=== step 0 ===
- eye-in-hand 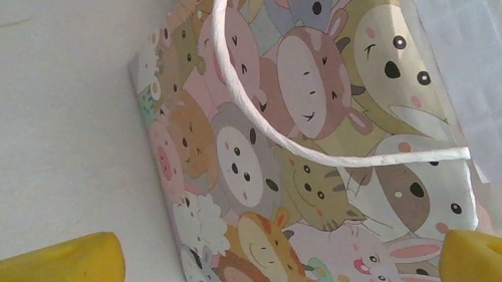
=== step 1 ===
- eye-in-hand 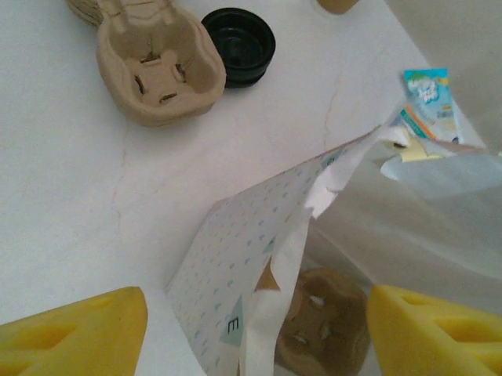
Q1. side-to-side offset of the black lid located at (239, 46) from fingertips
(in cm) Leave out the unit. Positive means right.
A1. -1.8

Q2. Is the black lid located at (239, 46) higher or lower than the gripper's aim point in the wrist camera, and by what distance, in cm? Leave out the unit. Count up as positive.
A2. 6.6

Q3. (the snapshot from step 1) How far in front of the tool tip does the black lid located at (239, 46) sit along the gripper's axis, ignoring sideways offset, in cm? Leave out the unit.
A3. 33.8

